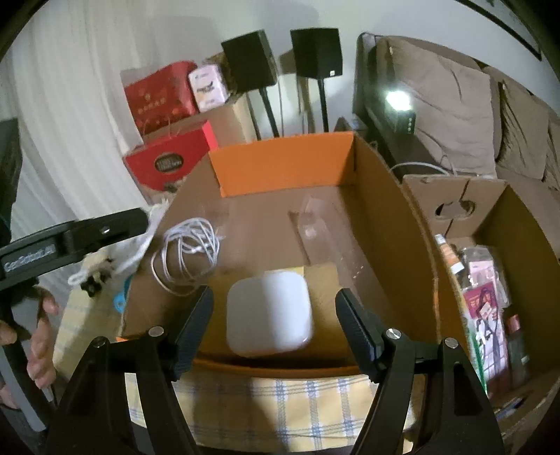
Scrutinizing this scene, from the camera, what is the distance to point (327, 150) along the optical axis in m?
0.298

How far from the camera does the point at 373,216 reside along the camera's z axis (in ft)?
0.856

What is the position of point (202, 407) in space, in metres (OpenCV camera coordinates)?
(-0.072, 0.176, 0.154)

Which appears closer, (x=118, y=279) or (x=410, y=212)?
(x=410, y=212)

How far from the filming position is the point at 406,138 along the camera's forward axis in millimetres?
463

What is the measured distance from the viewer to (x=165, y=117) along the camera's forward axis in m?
0.577

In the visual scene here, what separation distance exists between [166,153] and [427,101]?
0.916 m

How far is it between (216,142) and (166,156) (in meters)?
0.175

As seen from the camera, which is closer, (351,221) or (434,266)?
(434,266)

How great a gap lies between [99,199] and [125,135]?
0.303m

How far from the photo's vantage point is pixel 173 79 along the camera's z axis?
19.43 inches

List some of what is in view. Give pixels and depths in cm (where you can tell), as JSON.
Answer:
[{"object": "coiled white cable", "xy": [189, 252]}, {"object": "open orange cardboard box", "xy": [280, 167], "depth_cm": 32.6}]

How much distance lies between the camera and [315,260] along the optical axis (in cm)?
25.3

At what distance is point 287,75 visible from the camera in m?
0.795

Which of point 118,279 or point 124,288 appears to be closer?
point 124,288

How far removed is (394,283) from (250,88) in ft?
2.406

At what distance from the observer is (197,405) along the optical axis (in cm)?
15.7

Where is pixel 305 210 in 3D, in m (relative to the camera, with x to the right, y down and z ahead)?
(0.046, -0.032, 0.313)
